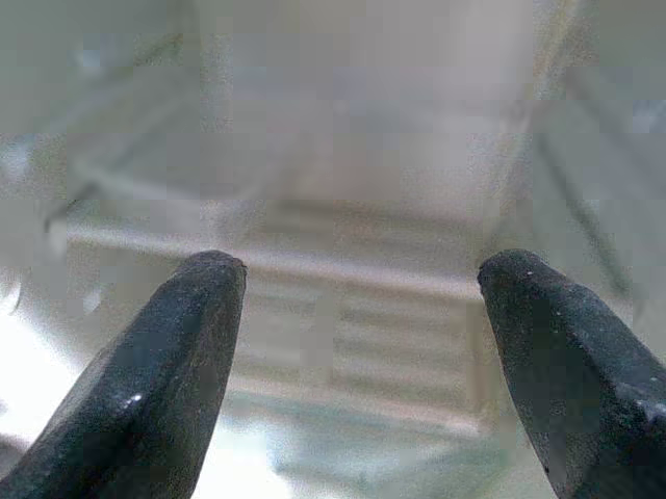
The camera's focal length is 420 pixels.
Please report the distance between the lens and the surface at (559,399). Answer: 6.9cm
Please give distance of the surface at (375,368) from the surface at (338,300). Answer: 8.0cm
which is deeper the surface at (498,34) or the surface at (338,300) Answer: the surface at (338,300)
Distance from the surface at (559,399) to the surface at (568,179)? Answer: 32.2cm
